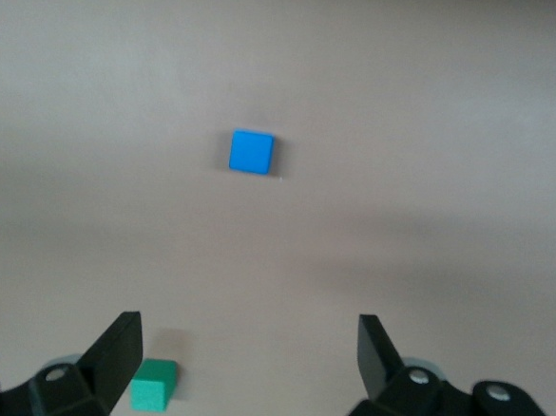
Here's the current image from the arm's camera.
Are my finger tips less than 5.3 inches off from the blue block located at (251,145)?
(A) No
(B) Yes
(A)
